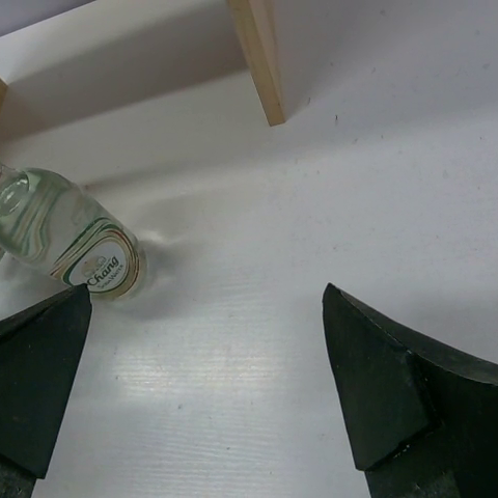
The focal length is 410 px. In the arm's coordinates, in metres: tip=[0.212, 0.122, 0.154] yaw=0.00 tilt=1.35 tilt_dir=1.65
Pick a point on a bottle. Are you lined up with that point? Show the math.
Bottle: at (40, 217)
Going straight down, the gripper lands at: (293, 368)
Offset right in the image ~ -0.128 m
Offset up in the image ~ 0.080 m
Image right, in the arm's axes = (cos(yaw), sin(yaw)) = (cos(0.00), sin(0.00)) = (1.000, 0.000)
Image up, in the arm's axes = (-sin(yaw), cos(yaw)) = (0.000, 1.000)
Move = offset right * image right + offset up * image up = -0.128 * (1.000, 0.000) + 0.080 * (0.000, 1.000) = (-0.128, 0.080) m
New position = tip + move = (0.212, 0.122) + (-0.128, 0.080) = (0.084, 0.202) m
Length of the move = sqrt((-0.128)**2 + 0.080**2) = 0.151 m
Lined up (within 0.02 m)? 0.151 >= 0.02, so no
